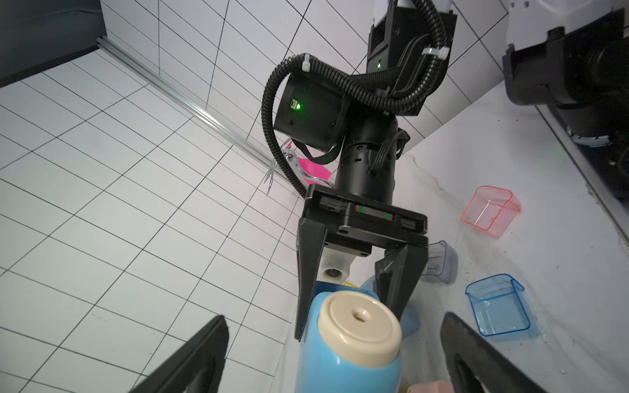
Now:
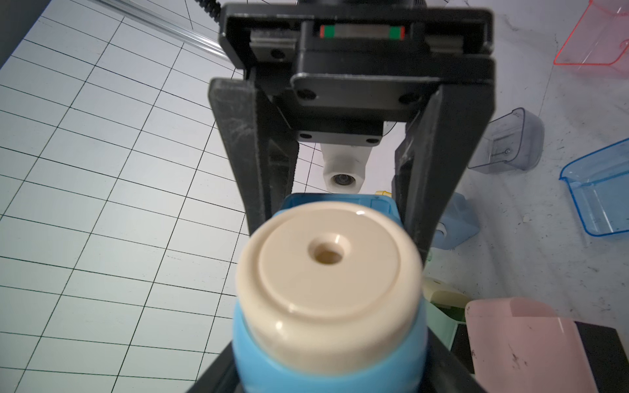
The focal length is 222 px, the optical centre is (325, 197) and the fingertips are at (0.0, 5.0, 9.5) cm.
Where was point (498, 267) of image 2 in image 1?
[431, 359]
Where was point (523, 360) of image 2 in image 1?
out of view
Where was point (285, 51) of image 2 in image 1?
[335, 208]
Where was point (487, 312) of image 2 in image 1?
[423, 392]
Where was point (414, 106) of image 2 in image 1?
[393, 246]
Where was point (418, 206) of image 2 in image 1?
[394, 301]
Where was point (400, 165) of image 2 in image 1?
[380, 273]
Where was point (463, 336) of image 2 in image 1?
out of view
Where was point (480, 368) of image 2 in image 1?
out of view
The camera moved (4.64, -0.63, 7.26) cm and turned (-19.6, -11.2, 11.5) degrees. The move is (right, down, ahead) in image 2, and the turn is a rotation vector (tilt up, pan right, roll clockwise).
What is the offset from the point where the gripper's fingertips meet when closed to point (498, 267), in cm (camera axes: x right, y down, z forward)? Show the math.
Match in image 1: (431, 359)
Lens distortion: small, but non-square pixels can throw off triangulation
Depth ~ 22.3 cm
Right of the camera ~ 17.4 cm
Down from the camera ~ 6.6 cm
Offset = (right, down, depth) - fingertips = (17.4, 6.6, 22.3) - (0.0, 5.0, 9.5) = (17.4, 1.6, 12.8) cm
Between the fingers? no
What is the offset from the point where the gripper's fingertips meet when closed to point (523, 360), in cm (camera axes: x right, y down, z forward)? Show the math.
Match in image 1: out of view, so can't triangulate
Depth ~ 14.4 cm
Right of the camera ~ 12.9 cm
Down from the camera ~ 10.0 cm
Offset = (right, down, depth) - fingertips = (12.9, 10.0, 14.4) - (0.0, 5.0, 9.5) = (12.9, 5.0, 4.9) cm
Between the fingers? no
